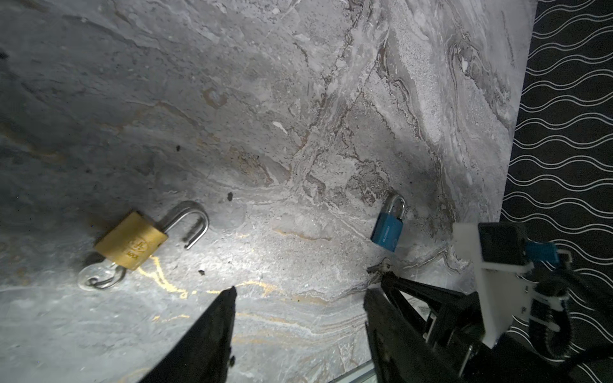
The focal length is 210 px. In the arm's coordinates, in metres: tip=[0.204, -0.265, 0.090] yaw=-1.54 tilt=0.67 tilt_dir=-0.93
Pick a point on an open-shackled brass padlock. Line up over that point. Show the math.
Open-shackled brass padlock: pixel (131, 240)
Spot straight below the gripper: (239, 241)
Gap right in the image ≈ -0.063 m
Gap up in the image ≈ 0.016 m
Image right, in the arm's axes = (cos(yaw), sin(yaw)) = (cos(-1.54), sin(-1.54)) = (0.031, -1.000)
Image up, in the arm's axes = (-sin(yaw), cos(yaw)) = (1.000, 0.031)
Move = gap right × image right + gap up × image up = -0.063 × (0.031, -1.000) + 0.016 × (1.000, 0.031) = (0.014, 0.063) m
New position = tip + move = (0.204, -0.265) + (0.014, 0.063) = (0.218, -0.202) m
Length of the move = √(0.014² + 0.063²) = 0.065 m
Lined up to begin with (within 0.02 m)? 0.065 ≥ 0.02, so no
